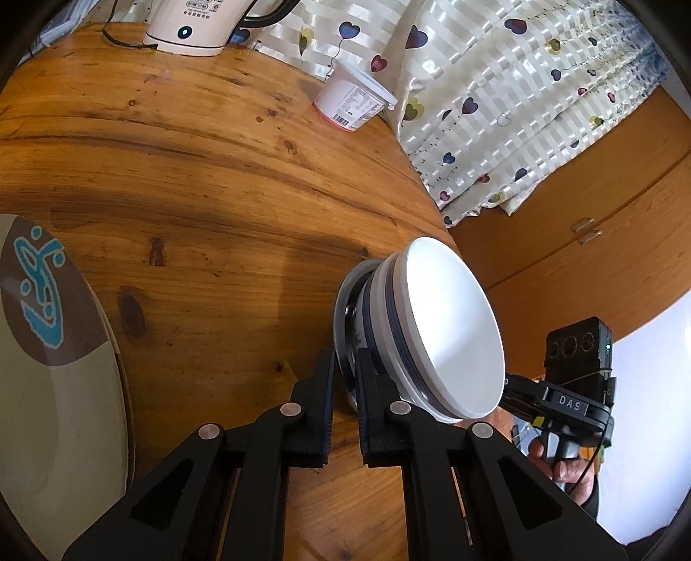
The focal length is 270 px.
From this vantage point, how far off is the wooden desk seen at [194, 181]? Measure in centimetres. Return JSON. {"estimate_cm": 15.4}
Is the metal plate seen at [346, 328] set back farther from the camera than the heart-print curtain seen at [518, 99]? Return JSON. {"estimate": false}
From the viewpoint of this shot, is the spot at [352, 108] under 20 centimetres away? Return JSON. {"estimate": false}
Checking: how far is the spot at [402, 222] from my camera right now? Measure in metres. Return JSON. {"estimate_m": 0.329}
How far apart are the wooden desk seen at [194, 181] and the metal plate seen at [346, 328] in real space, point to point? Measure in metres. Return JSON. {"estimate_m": 0.144}
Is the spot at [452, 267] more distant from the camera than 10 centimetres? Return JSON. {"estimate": true}
